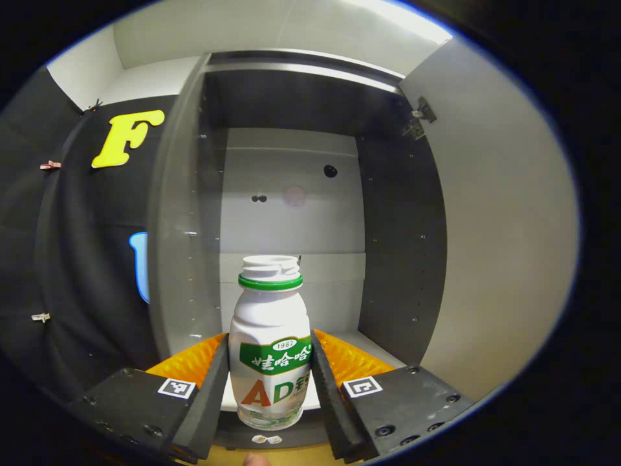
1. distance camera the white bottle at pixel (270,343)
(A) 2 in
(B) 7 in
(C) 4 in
C
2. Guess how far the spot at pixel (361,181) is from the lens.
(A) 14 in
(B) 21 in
B
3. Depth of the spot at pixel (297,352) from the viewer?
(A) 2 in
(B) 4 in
B
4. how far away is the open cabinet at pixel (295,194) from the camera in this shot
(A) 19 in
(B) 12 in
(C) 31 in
A
